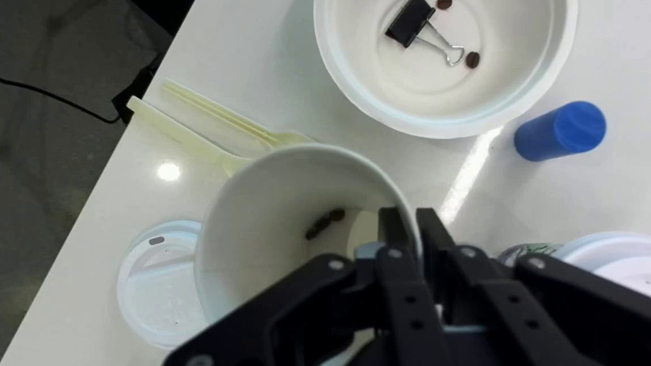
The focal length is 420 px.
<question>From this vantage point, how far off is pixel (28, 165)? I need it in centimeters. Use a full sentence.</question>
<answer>From the lens, pixel (28, 165) is about 116.6 centimeters away.</answer>
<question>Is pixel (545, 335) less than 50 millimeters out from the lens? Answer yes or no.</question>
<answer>no</answer>
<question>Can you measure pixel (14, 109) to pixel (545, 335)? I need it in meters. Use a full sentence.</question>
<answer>Pixel (545, 335) lies at a distance from pixel (14, 109) of about 1.429 meters.</answer>
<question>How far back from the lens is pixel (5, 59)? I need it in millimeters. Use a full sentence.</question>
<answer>The depth of pixel (5, 59) is 1170 millimeters.</answer>
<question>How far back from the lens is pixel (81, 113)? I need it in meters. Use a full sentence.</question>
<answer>Pixel (81, 113) lies at roughly 1.152 meters from the camera.</answer>
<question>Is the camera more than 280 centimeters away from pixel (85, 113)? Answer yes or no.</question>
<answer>no</answer>
